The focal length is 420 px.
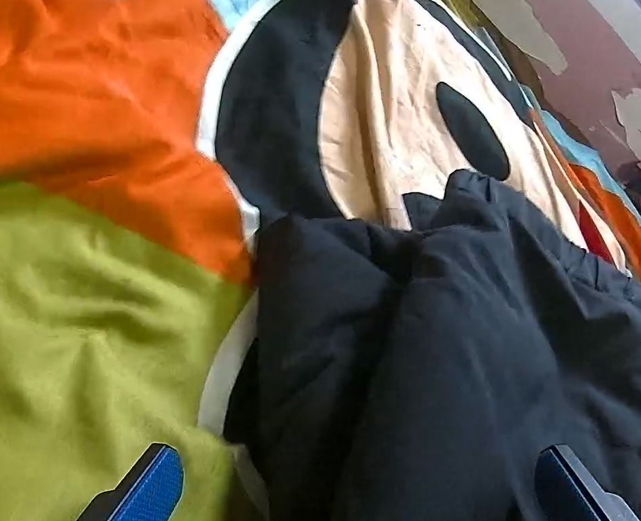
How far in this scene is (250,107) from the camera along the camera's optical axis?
0.878ft

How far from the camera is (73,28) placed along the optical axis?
20.3 centimetres

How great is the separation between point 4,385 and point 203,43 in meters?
0.245

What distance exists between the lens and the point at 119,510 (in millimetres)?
73

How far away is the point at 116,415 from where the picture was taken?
128 millimetres

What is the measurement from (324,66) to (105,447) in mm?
292

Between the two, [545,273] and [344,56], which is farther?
[344,56]

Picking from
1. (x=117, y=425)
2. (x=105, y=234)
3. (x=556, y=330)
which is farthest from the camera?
(x=105, y=234)

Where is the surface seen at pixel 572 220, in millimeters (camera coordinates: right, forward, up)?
(323, 467, 63)

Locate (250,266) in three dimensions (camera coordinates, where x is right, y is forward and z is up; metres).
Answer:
(-0.036, 0.213, -0.003)

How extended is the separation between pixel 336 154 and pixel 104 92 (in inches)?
6.07

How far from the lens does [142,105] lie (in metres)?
0.212

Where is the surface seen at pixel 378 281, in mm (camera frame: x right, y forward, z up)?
(27, 193, -10)

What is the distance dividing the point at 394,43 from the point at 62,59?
27.6 cm

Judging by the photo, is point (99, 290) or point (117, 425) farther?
point (99, 290)

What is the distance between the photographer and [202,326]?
18.4 cm

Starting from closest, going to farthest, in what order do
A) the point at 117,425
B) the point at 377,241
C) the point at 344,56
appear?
the point at 117,425 → the point at 377,241 → the point at 344,56

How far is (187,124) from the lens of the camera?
230 millimetres

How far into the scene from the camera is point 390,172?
286 mm

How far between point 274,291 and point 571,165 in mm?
782

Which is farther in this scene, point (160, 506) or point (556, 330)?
point (556, 330)

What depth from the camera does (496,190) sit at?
202 millimetres

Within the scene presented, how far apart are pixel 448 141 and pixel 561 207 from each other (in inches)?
8.46
